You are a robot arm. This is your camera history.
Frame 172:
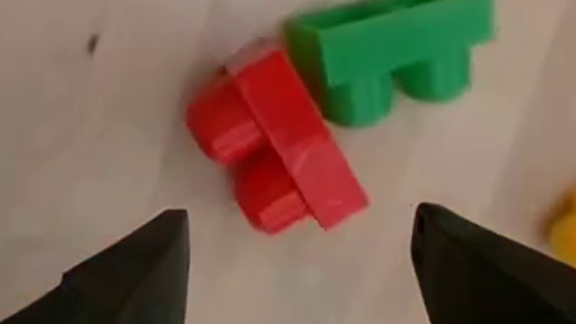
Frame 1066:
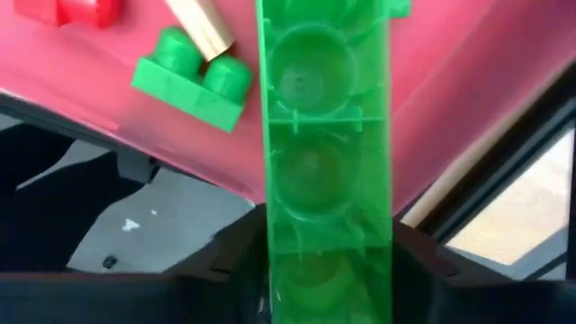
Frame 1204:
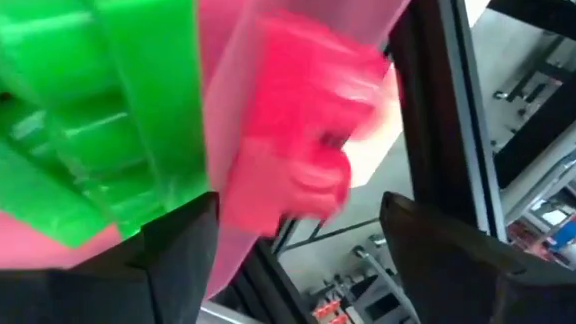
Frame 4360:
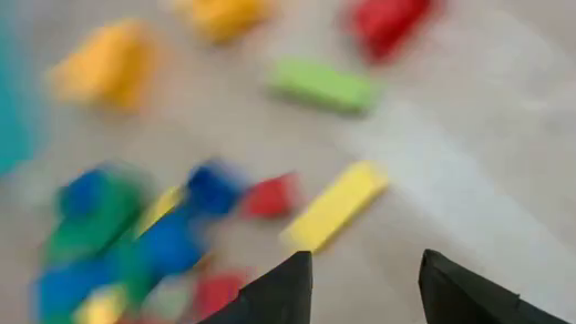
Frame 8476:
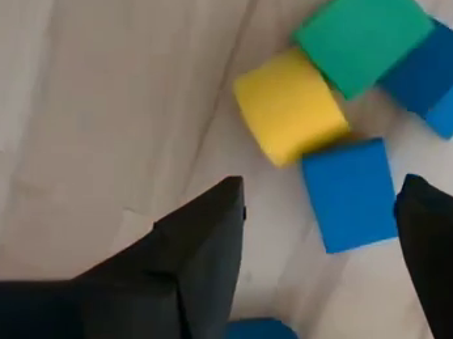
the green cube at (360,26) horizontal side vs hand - Right.
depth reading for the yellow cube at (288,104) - 15 cm.
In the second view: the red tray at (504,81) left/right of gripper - Right.
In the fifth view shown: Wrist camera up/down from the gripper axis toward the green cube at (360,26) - Up.
